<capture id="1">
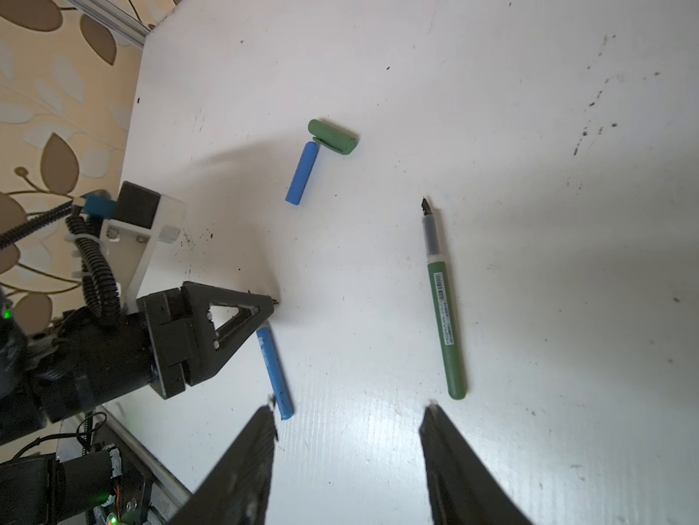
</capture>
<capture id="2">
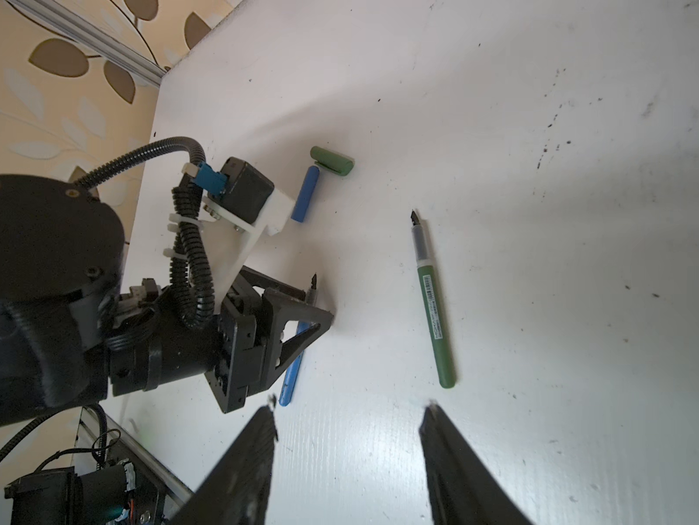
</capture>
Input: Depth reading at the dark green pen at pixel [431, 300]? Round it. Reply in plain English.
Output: Somewhere near 21 cm.
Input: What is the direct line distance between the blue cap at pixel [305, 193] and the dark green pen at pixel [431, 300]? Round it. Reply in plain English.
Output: Approximately 17 cm.
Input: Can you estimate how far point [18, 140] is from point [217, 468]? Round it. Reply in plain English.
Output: Just about 83 cm.
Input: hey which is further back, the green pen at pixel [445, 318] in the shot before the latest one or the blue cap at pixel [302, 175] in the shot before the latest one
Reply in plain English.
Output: The farther one is the blue cap.
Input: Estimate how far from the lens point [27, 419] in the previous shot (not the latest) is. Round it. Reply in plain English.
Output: It's about 17 cm away.
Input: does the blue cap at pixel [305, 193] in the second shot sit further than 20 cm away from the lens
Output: Yes.
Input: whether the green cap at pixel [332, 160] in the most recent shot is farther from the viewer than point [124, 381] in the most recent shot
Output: Yes.
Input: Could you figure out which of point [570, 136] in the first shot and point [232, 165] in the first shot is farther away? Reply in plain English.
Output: Point [232, 165] in the first shot is farther.
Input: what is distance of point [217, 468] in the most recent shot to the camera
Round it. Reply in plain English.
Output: Point [217, 468] in the most recent shot sits about 7 cm away.
